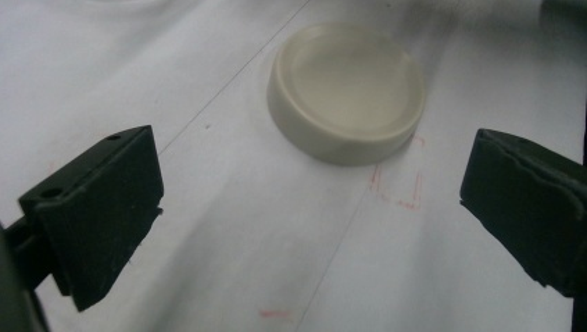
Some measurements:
Operator: From the camera's point of view, which is nearer: the spot at column 343, row 164 or the spot at column 224, row 310?
Robot: spot at column 224, row 310
Operator: What depth does the camera see the spot at column 27, row 88 at? I need it in centimetres. Digits only.
Robot: 14.4
Operator: closer to camera: the spot at column 435, row 292 or the spot at column 61, row 52?
Robot: spot at column 435, row 292
Operator: From the camera, how far is the spot at column 304, row 196? I need it in centimetres. Digits only.
Robot: 14.2
Operator: At what distance from the camera does the spot at column 347, row 60 appear? I need it in centimetres. Digits only.
Robot: 16.2
Operator: how far the spot at column 304, row 196 from the spot at column 224, row 310
I need it in centimetres. Digits only.
Robot: 5.9
